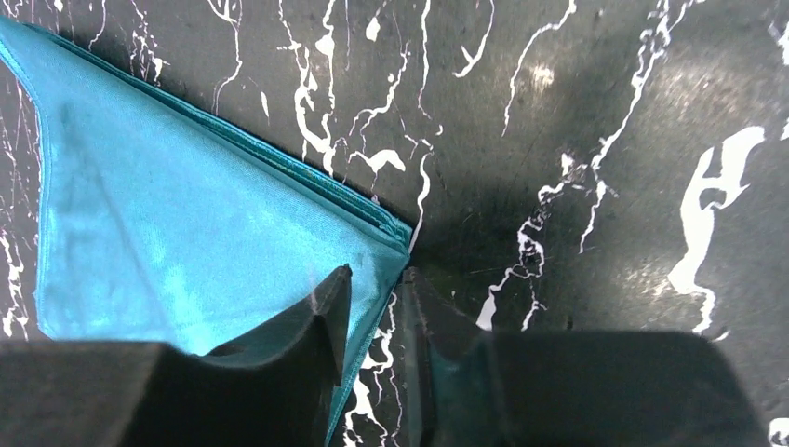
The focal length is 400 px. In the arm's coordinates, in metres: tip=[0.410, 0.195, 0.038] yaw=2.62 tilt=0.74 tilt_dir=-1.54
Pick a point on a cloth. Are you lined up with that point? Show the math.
Cloth: at (198, 228)
Spot straight below the gripper: (388, 264)
Offset right in the image ≈ -0.111 m
Offset up in the image ≈ 0.001 m
Image right, in the arm's axes = (cos(yaw), sin(yaw)) = (cos(2.62), sin(2.62)) = (-0.867, 0.498)
Image up, in the arm's axes = (-sin(yaw), cos(yaw)) = (-0.498, -0.867)
Move = offset right × image right + offset up × image up = -0.111 × (-0.867, 0.498) + 0.001 × (-0.498, -0.867) = (0.096, -0.056) m
Target = tip + move = (0.410, 0.195) + (0.096, -0.056) = (0.506, 0.139) m
Length of the move = √(0.096² + (-0.056)²) = 0.111 m
Lined up (within 0.02 m)? 0.111 ≥ 0.02, so no
